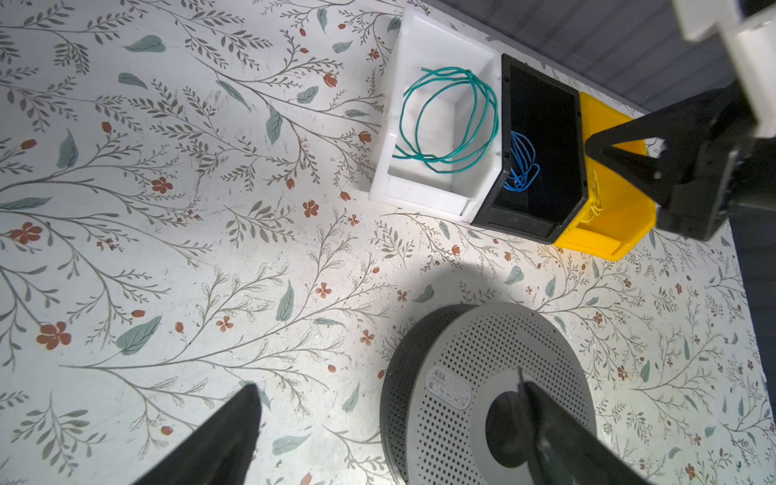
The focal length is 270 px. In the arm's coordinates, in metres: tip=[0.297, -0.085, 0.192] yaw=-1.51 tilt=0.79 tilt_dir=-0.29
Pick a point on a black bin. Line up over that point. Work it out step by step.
Black bin: pixel (516, 218)
Where the gripper would land: (324, 351)
Offset right in the picture: about 0.204 m
Offset up in the picture: about 0.130 m
Picture right, in the arm's axes = (cos(yaw), sin(yaw)) = (cos(-1.51), sin(-1.51)) = (0.061, -0.998)
Picture up, in the arm's axes = (-sin(yaw), cos(yaw)) = (0.998, 0.061)
Move = offset right * picture right + offset up * picture up = 0.204 * (0.061, -0.998) + 0.130 * (0.998, 0.061) = (0.142, -0.196) m
Goal = tip + move = (0.297, -0.085) + (0.142, -0.196) = (0.439, -0.281) m
Distance to move = sqrt(0.142^2 + (-0.196)^2) = 0.242 m
Lined up before the move (within 0.02 m)? 0.242 >= 0.02, so no
